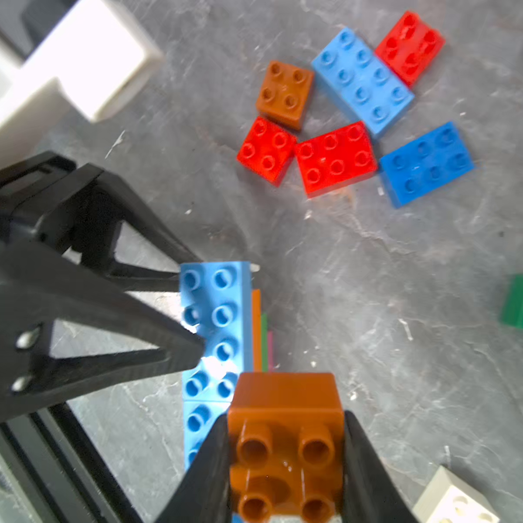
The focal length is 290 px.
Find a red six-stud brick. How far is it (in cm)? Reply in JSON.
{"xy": [336, 158], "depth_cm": 19.4}
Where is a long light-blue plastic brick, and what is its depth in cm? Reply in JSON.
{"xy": [219, 317], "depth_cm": 14.0}
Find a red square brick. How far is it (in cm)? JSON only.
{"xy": [266, 149], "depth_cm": 19.9}
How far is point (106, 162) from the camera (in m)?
0.24
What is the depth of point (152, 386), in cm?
23.0
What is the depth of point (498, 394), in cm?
19.5
